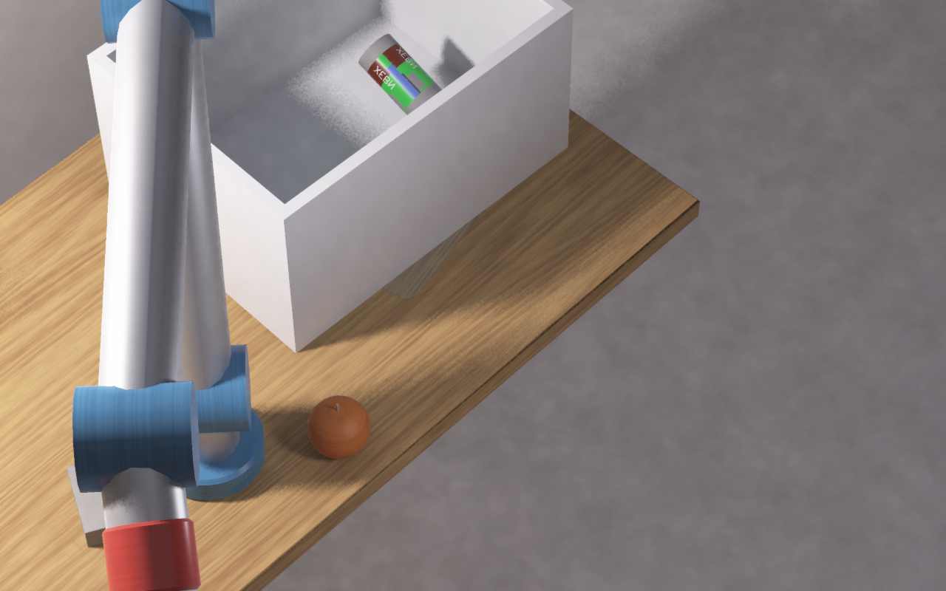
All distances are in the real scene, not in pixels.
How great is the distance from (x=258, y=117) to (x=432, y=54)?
0.213m

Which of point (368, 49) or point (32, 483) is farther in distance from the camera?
point (368, 49)

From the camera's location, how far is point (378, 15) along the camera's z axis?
3.114 meters

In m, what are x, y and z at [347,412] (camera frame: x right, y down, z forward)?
(-0.124, 0.116, 2.716)

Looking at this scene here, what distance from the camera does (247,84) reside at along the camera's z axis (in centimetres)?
300.5

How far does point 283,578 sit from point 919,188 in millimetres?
1072

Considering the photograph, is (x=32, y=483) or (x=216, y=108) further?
(x=216, y=108)

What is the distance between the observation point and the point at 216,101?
2.979m

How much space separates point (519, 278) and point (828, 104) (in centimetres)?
116.7

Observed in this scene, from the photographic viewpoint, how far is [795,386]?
3.631 meters

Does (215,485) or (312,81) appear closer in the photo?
(215,485)

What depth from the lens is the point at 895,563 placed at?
3.465 m

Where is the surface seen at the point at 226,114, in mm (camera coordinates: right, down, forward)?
(-271, -199, 3009)

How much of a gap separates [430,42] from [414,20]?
0.031 meters

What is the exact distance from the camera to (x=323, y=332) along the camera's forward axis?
284.6cm

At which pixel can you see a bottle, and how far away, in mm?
[398,74], 2931 mm

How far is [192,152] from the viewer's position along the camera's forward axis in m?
2.446

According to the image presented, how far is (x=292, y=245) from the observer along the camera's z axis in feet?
8.847
